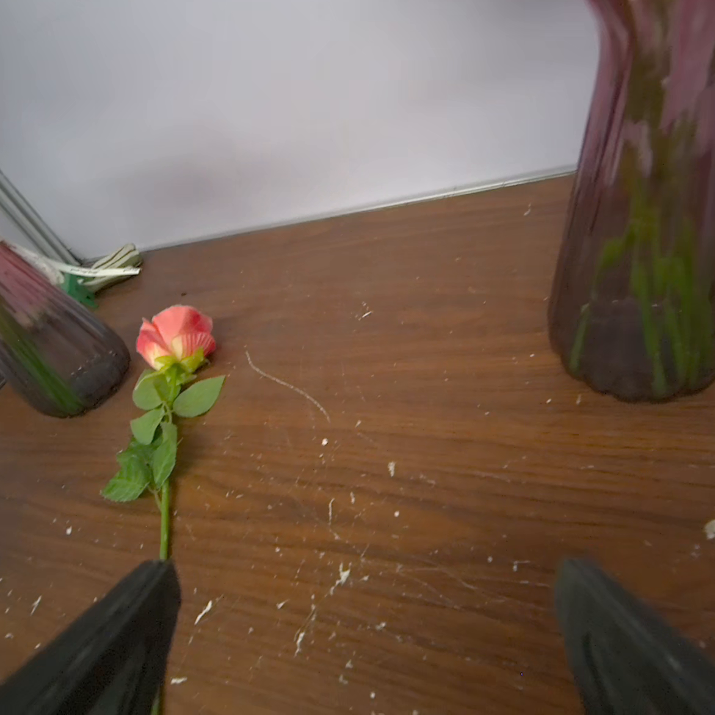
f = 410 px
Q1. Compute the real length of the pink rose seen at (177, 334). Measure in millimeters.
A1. 75 millimetres

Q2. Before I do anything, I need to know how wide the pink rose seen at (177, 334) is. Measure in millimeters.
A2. 51 millimetres

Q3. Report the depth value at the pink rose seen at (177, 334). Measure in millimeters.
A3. 404 millimetres

